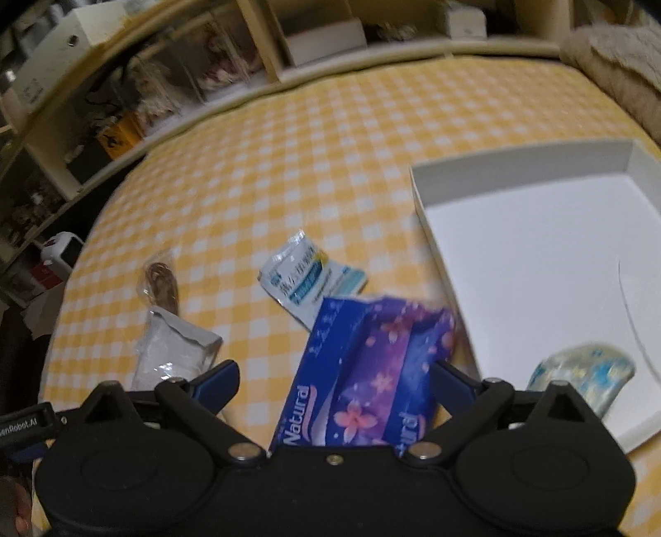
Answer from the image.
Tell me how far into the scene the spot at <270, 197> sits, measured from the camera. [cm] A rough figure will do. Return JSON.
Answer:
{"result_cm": 35}
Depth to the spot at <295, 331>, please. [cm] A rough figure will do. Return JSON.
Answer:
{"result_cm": 26}
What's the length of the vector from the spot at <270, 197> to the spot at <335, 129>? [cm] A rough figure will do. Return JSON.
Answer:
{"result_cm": 15}
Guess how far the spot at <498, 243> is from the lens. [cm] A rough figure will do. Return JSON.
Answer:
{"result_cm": 25}
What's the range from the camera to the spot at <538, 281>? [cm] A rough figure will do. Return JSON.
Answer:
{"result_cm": 22}
